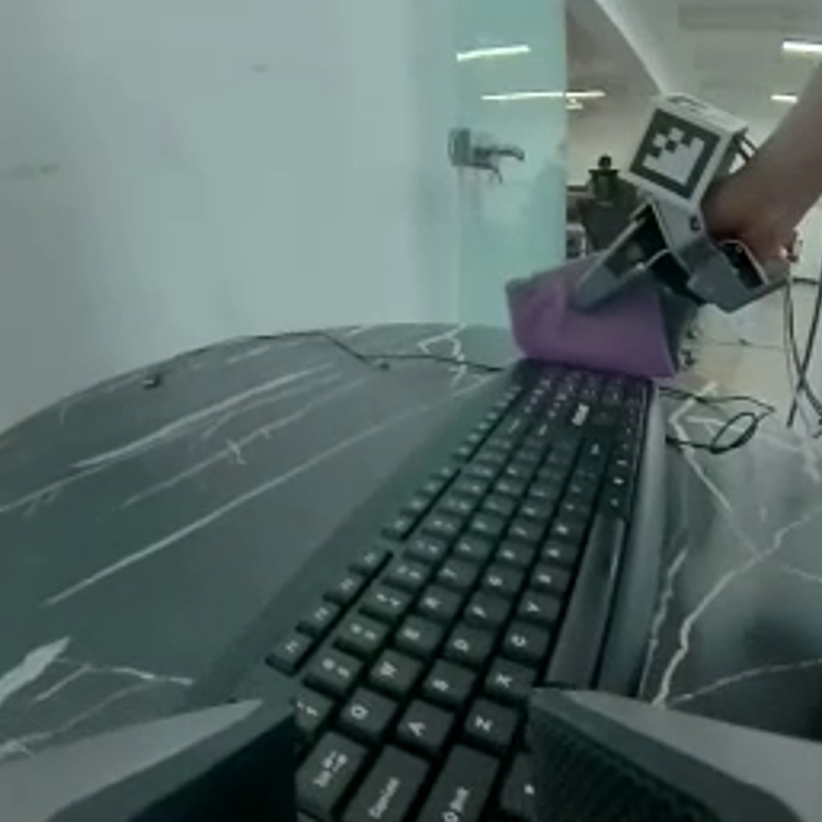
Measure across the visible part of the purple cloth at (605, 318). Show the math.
Physical span ≈ 14.7 cm
Edges: (511, 303), (666, 329)
Span in the image = √((666 − 511)² + (329 − 303)²) = 157 px
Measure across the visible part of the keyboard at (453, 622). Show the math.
Physical span ≈ 15.0 cm
Edges: (301, 571), (638, 684)
Span in the image = √((638 − 301)² + (684 − 571)²) = 355 px
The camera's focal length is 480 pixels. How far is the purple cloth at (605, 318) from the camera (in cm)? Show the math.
Distance from the camera = focal length × physical span / span in the image = 480 × 14.7 / 157 = 44.9 cm
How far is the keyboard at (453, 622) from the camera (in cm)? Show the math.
Distance from the camera = focal length × physical span / span in the image = 480 × 15.0 / 355 = 20.3 cm
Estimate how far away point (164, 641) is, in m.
0.206
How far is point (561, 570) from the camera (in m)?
0.212
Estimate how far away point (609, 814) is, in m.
0.082
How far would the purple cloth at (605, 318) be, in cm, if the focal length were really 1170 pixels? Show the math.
Distance from the camera = focal length × physical span / span in the image = 1170 × 14.7 / 157 = 109.5 cm
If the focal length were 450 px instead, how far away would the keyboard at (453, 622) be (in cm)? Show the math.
Distance from the camera = focal length × physical span / span in the image = 450 × 15.0 / 355 = 19.0 cm
